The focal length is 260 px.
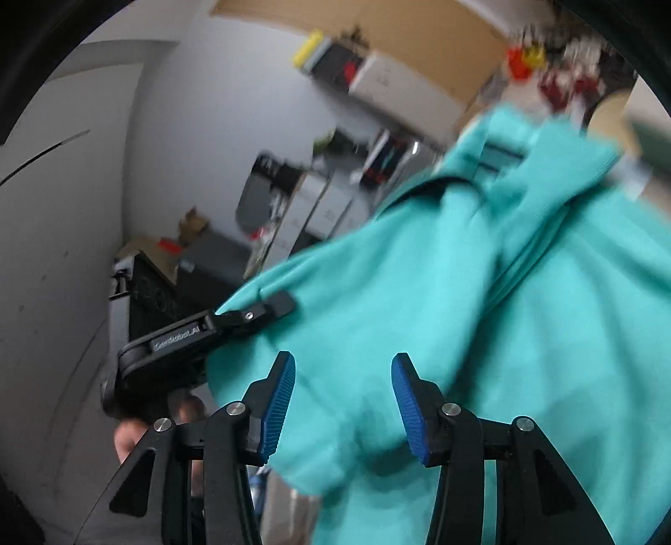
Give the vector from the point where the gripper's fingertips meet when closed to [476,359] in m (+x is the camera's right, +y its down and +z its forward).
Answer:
(0.103, 0.017, 0.052)

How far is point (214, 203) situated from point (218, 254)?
44.7 cm

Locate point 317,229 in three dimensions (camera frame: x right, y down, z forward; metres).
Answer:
(-0.157, -0.373, 1.535)

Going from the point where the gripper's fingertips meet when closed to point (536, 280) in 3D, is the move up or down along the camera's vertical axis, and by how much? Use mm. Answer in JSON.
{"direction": "up", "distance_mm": 44}

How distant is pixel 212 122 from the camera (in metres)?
1.449

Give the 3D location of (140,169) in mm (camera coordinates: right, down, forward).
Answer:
(-1895, -1130, 1653)

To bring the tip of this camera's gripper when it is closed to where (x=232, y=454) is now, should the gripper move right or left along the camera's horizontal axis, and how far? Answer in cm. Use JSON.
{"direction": "left", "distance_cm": 3.1}

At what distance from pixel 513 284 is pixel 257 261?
1.736m

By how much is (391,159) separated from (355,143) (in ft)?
1.764

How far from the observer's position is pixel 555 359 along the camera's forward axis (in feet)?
0.370

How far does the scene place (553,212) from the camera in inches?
5.05

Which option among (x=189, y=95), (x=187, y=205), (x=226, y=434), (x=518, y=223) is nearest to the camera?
(x=226, y=434)

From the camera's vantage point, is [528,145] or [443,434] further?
[528,145]

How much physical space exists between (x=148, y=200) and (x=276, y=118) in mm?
1509

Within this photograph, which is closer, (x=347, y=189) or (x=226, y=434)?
(x=226, y=434)

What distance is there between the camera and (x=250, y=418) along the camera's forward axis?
0.073 metres

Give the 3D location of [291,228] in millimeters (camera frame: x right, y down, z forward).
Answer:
(-323, -385, 1543)

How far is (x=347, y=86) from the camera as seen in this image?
41.44 inches

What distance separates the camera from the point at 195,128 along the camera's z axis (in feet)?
4.821

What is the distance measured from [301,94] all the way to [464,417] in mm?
1876

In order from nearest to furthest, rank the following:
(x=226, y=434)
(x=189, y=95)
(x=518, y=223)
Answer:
(x=226, y=434), (x=518, y=223), (x=189, y=95)

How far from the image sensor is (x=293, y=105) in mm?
1394

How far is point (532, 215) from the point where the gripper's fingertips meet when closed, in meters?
0.156

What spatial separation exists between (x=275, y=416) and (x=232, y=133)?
2039 mm

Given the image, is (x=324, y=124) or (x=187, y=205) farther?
(x=187, y=205)

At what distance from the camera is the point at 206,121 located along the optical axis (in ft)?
4.738

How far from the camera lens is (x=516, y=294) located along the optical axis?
16.6 cm
